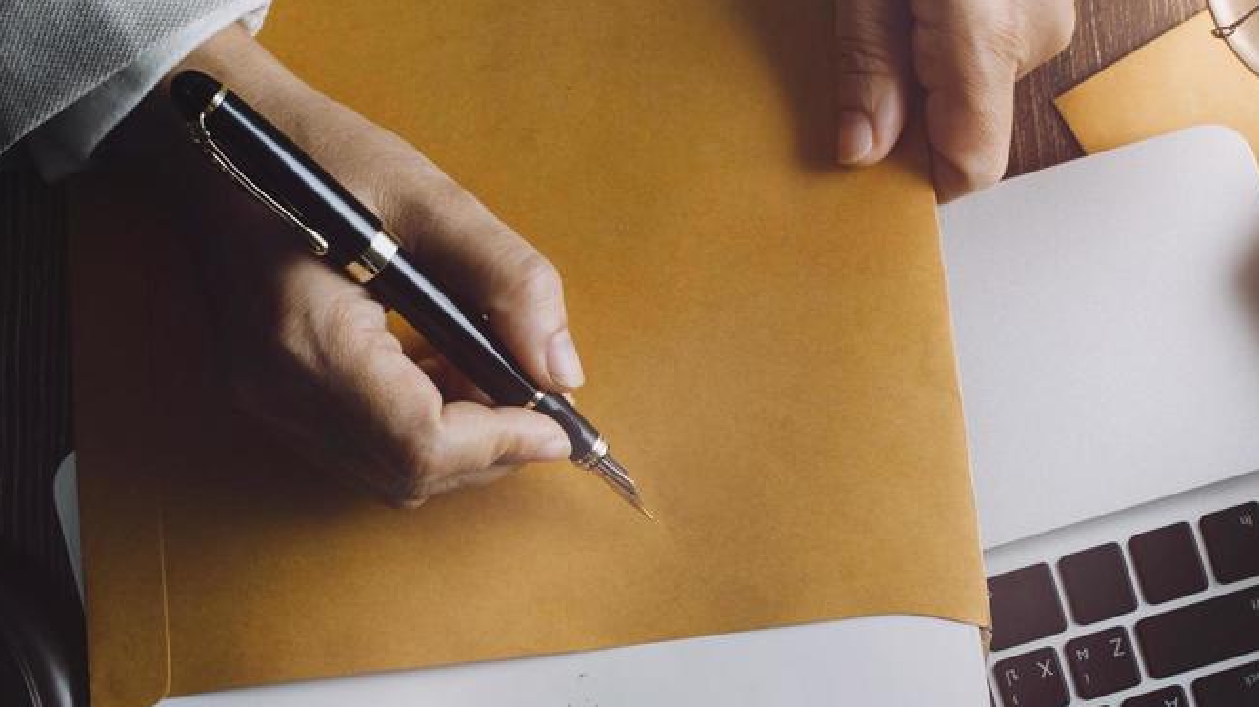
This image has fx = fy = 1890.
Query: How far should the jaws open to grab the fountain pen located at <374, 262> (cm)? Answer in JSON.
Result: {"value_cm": 1.1}
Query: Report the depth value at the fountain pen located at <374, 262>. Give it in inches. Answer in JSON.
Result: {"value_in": 16.0}
